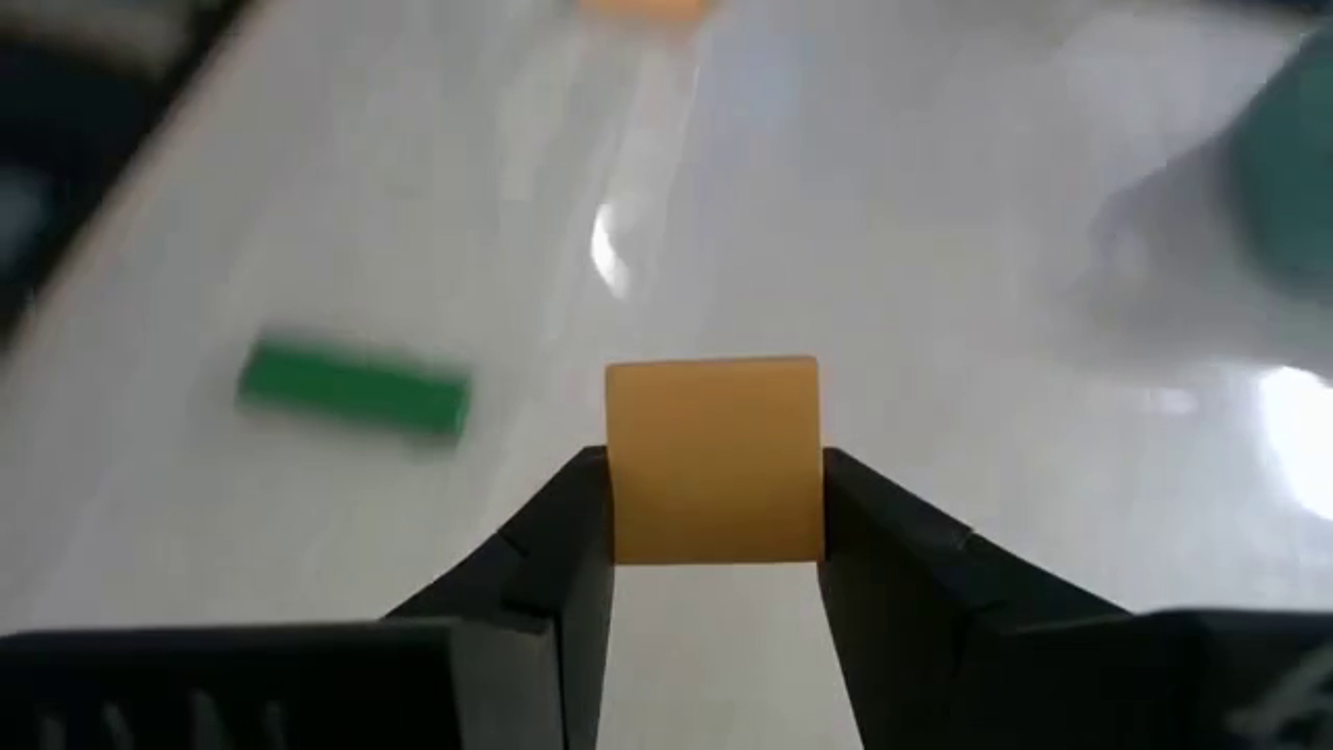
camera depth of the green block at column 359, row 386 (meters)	0.223
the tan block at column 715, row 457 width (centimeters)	2.8
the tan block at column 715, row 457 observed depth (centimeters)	9.0
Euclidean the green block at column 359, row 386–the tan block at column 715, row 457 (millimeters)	170
